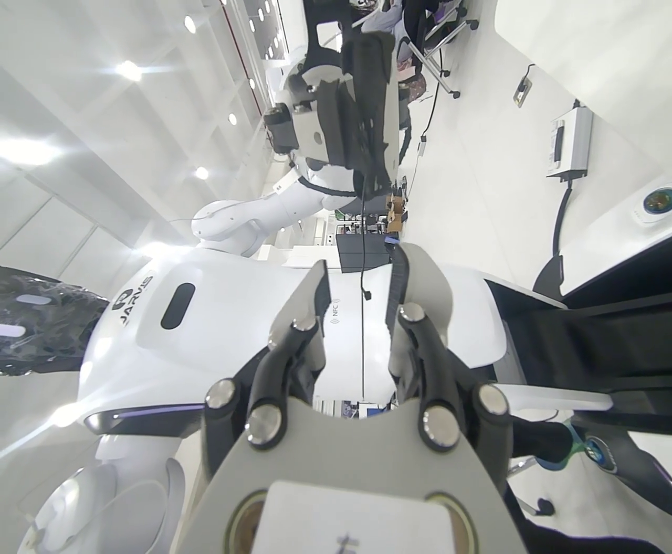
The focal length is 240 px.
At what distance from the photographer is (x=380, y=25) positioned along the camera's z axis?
2039 millimetres

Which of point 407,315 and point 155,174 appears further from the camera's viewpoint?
point 155,174

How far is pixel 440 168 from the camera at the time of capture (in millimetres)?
2711

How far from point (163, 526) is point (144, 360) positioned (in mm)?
217

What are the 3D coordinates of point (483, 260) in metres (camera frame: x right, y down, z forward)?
(0.971, 0.010, 1.778)

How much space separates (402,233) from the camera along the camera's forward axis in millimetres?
4672

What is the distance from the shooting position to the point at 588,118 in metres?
0.930

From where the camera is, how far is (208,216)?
490 mm

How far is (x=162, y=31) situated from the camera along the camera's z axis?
3764 mm

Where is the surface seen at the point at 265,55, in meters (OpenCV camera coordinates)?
(-2.193, -4.956, 5.683)

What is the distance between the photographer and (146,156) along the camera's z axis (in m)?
3.689

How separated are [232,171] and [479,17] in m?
5.198

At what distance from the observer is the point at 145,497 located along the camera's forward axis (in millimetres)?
294

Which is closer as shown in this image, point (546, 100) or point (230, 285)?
point (230, 285)

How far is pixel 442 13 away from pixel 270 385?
9.884 feet

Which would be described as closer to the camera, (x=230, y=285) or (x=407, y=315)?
(x=407, y=315)

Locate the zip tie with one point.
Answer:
(364, 235)

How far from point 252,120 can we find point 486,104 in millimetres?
6000
